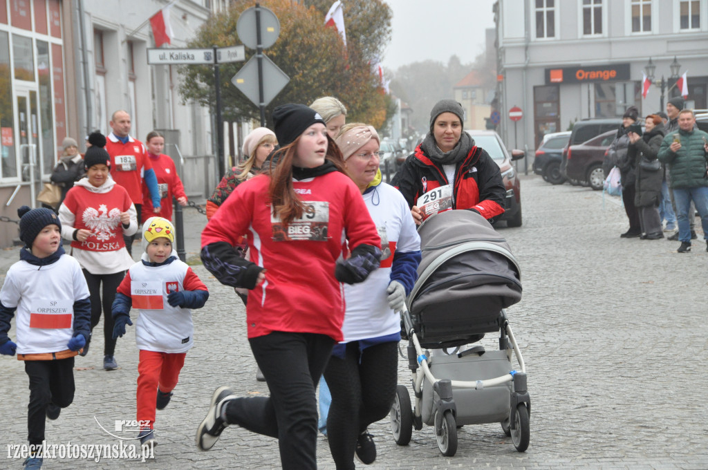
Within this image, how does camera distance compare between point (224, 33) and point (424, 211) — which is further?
point (224, 33)

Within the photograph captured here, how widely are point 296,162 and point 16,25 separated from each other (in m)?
14.8

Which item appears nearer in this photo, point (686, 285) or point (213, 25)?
point (686, 285)

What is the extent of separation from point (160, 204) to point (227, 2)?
2864cm

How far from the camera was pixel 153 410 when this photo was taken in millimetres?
5129

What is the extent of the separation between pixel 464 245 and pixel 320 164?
1.18 m

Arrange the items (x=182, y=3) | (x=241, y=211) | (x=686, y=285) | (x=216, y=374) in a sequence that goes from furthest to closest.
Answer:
(x=182, y=3) → (x=686, y=285) → (x=216, y=374) → (x=241, y=211)

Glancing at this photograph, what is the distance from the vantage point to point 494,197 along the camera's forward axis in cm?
542

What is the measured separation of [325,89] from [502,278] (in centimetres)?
2443

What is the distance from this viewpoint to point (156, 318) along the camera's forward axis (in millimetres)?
5309

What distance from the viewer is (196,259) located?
13883mm

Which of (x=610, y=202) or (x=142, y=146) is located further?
(x=610, y=202)

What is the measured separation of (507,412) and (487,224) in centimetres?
100

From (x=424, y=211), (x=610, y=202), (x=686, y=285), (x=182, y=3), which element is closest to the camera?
(x=424, y=211)

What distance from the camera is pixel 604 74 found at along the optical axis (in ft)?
168

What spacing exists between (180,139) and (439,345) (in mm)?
25012

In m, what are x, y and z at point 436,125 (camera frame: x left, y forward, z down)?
(-0.48, 5.49, -0.64)

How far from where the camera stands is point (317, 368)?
12.6ft

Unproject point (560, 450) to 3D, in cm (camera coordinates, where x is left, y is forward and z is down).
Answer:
(-107, 485, 111)

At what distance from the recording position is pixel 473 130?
2050cm

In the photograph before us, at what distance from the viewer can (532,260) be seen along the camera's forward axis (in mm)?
12906

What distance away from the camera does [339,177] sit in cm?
389

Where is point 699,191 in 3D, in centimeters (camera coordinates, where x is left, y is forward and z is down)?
(-487, 1325, -62)
